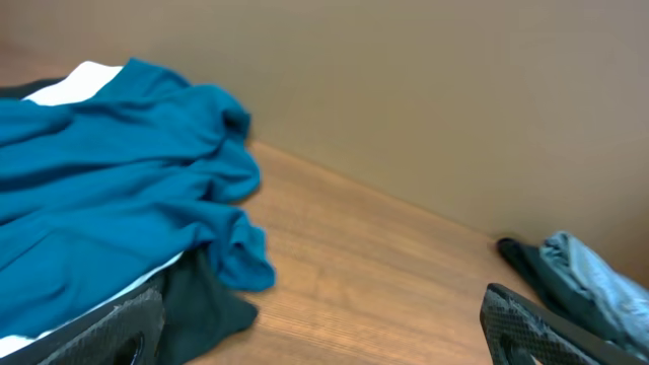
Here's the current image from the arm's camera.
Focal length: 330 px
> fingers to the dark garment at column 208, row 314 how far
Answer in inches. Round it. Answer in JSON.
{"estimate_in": 8}
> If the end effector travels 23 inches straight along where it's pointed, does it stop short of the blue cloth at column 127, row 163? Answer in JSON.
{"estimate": false}
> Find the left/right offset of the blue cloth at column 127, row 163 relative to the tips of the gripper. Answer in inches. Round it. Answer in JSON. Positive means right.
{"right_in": -9}
